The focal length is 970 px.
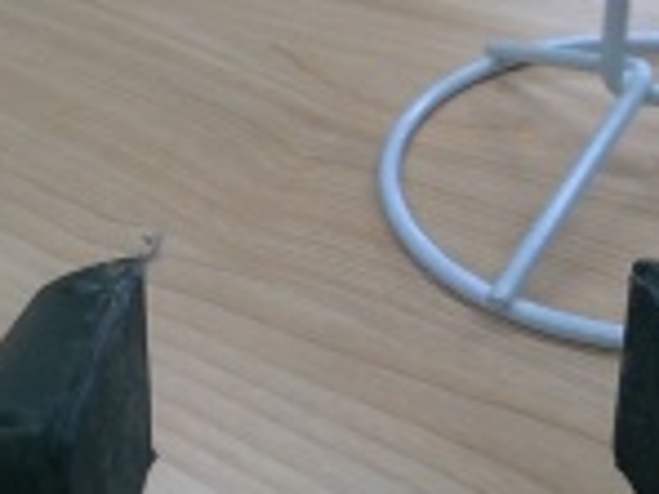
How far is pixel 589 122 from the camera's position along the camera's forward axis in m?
0.281

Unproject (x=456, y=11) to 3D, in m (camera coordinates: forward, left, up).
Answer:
(0.341, -0.044, 0.082)

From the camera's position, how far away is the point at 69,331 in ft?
0.276

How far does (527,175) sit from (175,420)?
118 mm

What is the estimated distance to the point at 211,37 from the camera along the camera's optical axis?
34.3 centimetres

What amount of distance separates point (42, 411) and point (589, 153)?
0.184 meters

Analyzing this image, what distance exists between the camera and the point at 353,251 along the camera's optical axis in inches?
9.68

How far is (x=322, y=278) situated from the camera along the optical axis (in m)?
0.239

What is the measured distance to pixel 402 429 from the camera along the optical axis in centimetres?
20.2

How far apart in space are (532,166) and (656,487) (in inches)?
7.19

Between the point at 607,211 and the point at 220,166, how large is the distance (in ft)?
0.355

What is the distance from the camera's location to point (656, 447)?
0.092m

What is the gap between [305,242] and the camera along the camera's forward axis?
0.251 m

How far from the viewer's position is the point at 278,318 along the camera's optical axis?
0.230 m

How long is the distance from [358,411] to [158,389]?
46 mm

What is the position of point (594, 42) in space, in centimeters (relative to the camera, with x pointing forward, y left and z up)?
(30.7, -8.3, 6.4)

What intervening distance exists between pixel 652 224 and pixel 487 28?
0.112 m

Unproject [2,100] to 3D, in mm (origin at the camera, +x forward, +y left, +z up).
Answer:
(324, 110, 49)
